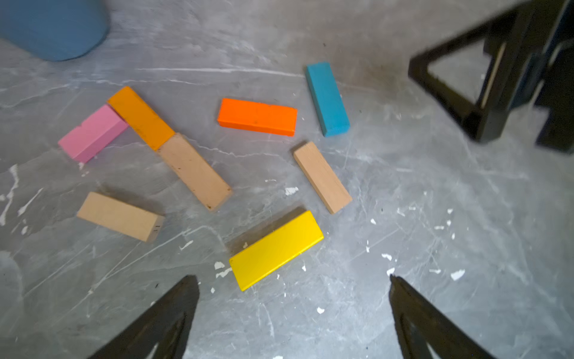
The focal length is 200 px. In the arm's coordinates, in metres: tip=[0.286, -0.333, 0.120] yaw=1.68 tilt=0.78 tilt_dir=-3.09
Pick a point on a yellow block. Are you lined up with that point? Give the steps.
Yellow block: pixel (254, 263)
Where the gripper would land if lowered vertically: (283, 265)
Offset right in the picture ~ -0.027 m
Offset up in the picture ~ 0.002 m
Picture right, in the arm's axes = (cos(yaw), sin(yaw)) = (cos(1.68), sin(1.68)) = (-0.109, 0.994)
Picture up, in the arm's axes = (-sin(yaw), cos(yaw)) = (-0.994, -0.109)
Move = offset right * picture right + offset up * picture up = -0.027 * (-0.109, 0.994) + 0.002 * (-0.994, -0.109) = (0.001, -0.027) m
New position = tip + move = (0.286, -0.333) + (0.001, -0.027) = (0.287, -0.360) m
Distance to move = sqrt(0.001**2 + (-0.027)**2) = 0.027 m
Lined up (within 0.02 m)? 0.027 >= 0.02, so no
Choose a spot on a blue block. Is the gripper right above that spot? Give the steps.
Blue block: pixel (329, 107)
Where the gripper would land if lowered vertically: (283, 265)
Offset right in the picture ~ 0.054 m
Offset up in the picture ~ 0.161 m
Picture right, in the arm's axes = (cos(yaw), sin(yaw)) = (cos(1.68), sin(1.68)) = (-0.109, 0.994)
Picture up, in the arm's axes = (-sin(yaw), cos(yaw)) = (-0.994, -0.109)
Move = offset right * picture right + offset up * picture up = 0.054 * (-0.109, 0.994) + 0.161 * (-0.994, -0.109) = (-0.166, 0.036) m
New position = tip + move = (0.286, -0.333) + (-0.166, 0.036) = (0.120, -0.297) m
Distance to move = sqrt((-0.166)**2 + 0.036**2) = 0.170 m
Lined up (within 0.02 m)? 0.170 >= 0.02, so no
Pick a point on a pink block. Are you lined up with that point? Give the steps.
Pink block: pixel (86, 140)
Where the gripper would land if lowered vertically: (283, 265)
Offset right in the picture ~ -0.210 m
Offset up in the picture ~ 0.118 m
Picture right, in the arm's axes = (cos(yaw), sin(yaw)) = (cos(1.68), sin(1.68)) = (-0.109, 0.994)
Picture up, in the arm's axes = (-sin(yaw), cos(yaw)) = (-0.994, -0.109)
Move = offset right * picture right + offset up * picture up = -0.210 * (-0.109, 0.994) + 0.118 * (-0.994, -0.109) = (-0.094, -0.222) m
New position = tip + move = (0.286, -0.333) + (-0.094, -0.222) = (0.192, -0.555) m
Distance to move = sqrt((-0.094)**2 + (-0.222)**2) = 0.241 m
Lined up (within 0.02 m)? 0.241 >= 0.02, so no
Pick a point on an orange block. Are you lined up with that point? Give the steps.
Orange block: pixel (242, 115)
Where the gripper would land if lowered vertically: (283, 265)
Offset right in the picture ~ -0.048 m
Offset up in the picture ~ 0.149 m
Picture right, in the arm's axes = (cos(yaw), sin(yaw)) = (cos(1.68), sin(1.68)) = (-0.109, 0.994)
Picture up, in the arm's axes = (-sin(yaw), cos(yaw)) = (-0.994, -0.109)
Move = offset right * picture right + offset up * picture up = -0.048 * (-0.109, 0.994) + 0.149 * (-0.994, -0.109) = (-0.143, -0.064) m
New position = tip + move = (0.286, -0.333) + (-0.143, -0.064) = (0.143, -0.397) m
Distance to move = sqrt((-0.143)**2 + (-0.064)**2) = 0.157 m
Lined up (within 0.02 m)? 0.157 >= 0.02, so no
